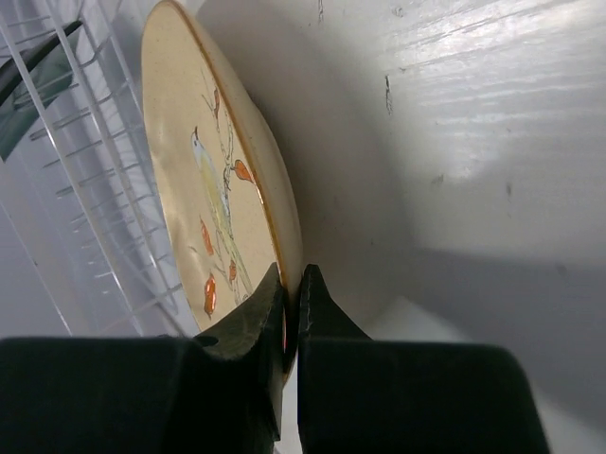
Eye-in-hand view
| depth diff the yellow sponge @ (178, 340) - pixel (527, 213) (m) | Not visible |
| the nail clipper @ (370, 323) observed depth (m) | No nail clipper in this image |
| the cream plate @ (213, 199) z-depth (m) | 0.204 |
| distance pixel (170, 138) to pixel (146, 71) (m) | 0.039 |
